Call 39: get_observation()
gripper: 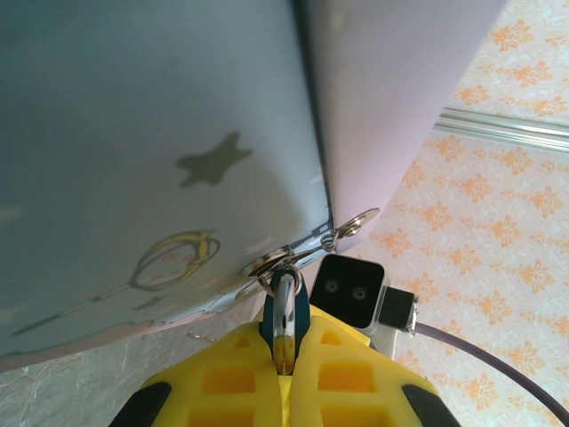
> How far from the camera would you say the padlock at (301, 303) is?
3.4 inches
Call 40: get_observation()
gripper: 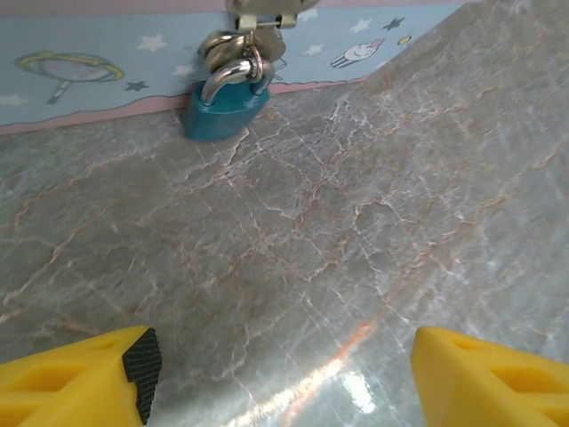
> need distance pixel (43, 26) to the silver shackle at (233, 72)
1.6 inches
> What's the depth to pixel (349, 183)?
6.0 inches
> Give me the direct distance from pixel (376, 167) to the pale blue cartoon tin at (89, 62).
4.7 inches
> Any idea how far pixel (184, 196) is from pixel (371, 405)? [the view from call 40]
4.4 inches
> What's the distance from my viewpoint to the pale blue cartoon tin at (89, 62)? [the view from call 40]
3.1 inches
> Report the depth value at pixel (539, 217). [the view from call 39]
25.1 inches
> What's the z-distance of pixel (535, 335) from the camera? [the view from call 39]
23.3 inches
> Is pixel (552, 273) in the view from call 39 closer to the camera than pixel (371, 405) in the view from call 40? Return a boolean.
false
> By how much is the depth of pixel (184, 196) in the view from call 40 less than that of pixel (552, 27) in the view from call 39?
13.7 inches
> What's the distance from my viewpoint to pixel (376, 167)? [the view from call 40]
6.2 inches
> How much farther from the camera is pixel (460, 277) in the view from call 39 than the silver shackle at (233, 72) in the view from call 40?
21.5 inches
